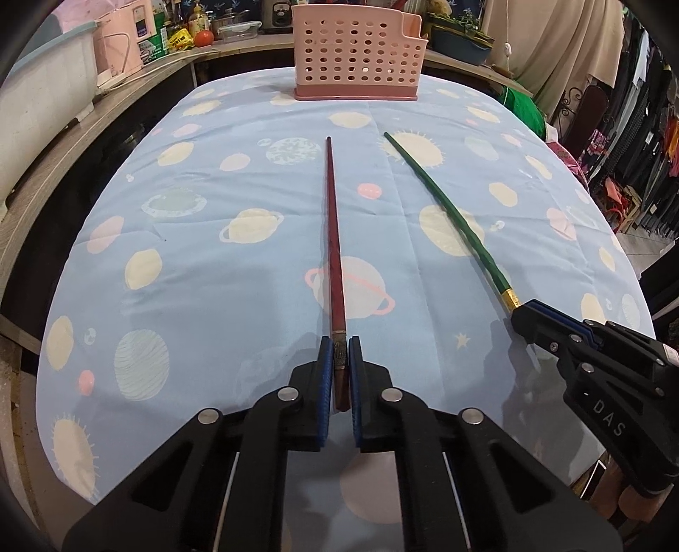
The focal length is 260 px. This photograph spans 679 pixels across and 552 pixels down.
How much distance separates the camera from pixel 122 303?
135 mm

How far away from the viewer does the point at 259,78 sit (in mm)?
369

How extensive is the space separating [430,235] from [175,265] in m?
0.181

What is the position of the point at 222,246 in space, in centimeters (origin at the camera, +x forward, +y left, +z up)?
(16.4, 8.0, 2.0)

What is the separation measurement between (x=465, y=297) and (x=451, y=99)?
1.306 ft

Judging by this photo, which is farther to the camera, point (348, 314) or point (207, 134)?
point (207, 134)

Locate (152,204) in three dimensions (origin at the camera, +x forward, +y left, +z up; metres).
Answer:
(0.184, 0.169, 0.064)

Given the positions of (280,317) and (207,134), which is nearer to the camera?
(280,317)

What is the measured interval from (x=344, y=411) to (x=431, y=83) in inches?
22.64

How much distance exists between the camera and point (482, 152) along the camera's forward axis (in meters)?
0.252

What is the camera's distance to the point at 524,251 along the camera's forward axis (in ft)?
0.582

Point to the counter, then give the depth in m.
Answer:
(212, 263), 0.156 m

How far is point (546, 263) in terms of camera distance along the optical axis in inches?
6.81

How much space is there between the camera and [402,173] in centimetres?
21.4

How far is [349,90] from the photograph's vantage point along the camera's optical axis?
0.978 ft

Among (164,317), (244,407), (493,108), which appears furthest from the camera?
(493,108)

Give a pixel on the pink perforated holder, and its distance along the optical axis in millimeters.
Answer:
(356, 51), 246 millimeters

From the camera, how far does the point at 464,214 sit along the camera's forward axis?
0.193m

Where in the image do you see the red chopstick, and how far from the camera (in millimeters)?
(333, 237), 168 millimeters

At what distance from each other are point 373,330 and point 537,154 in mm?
384
